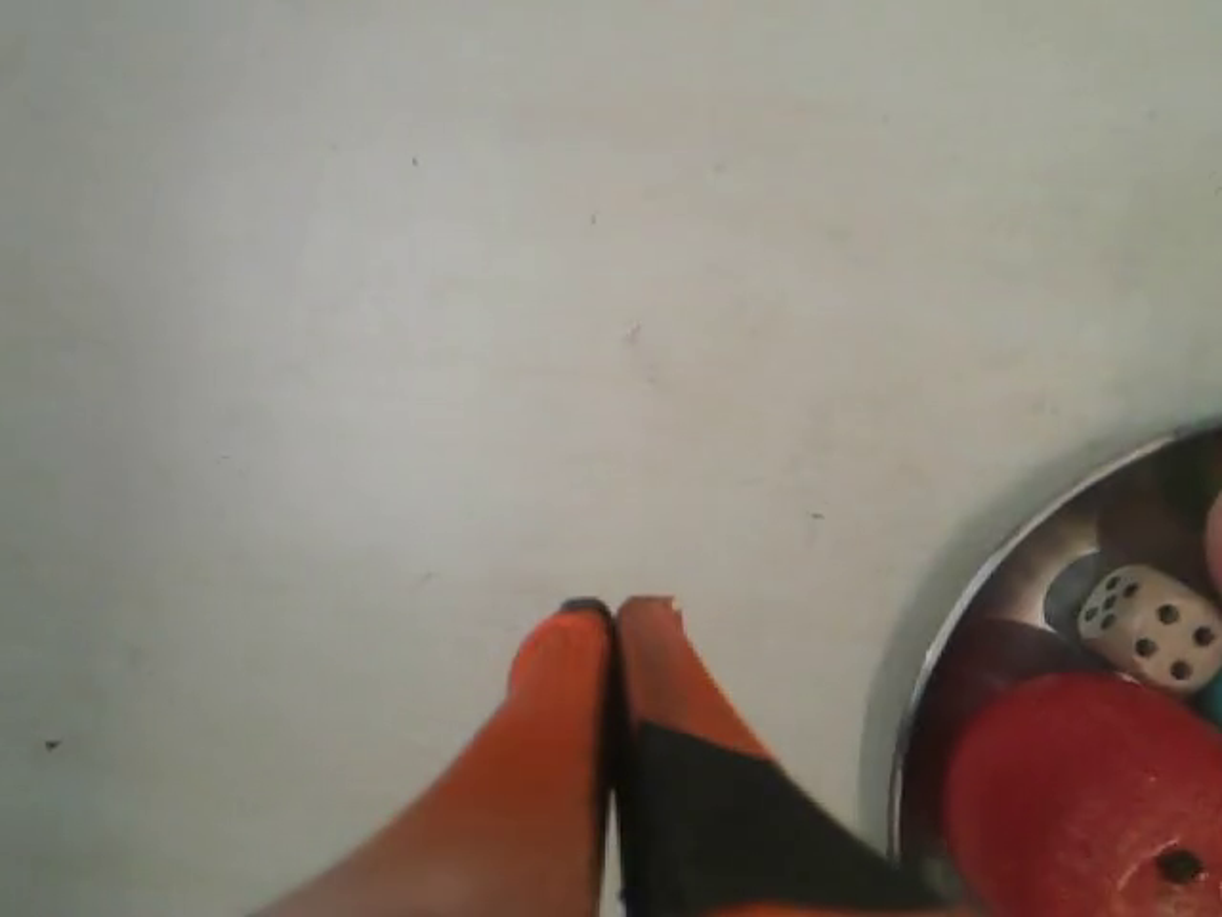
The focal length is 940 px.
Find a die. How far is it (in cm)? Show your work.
Pixel: (1150, 625)
Opposite edges: (1127, 672), (1185, 585)
Size in pixels = √((1185 - 1127)² + (672 - 585)²) = 105 px
Physical size ≈ 3.0 cm
Distance from the camera = focal length · physical size / size in pixels = 940 · 3.0 / 105 = 26.9 cm
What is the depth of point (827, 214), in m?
0.312
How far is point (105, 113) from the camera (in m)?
0.333
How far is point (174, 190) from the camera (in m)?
0.329
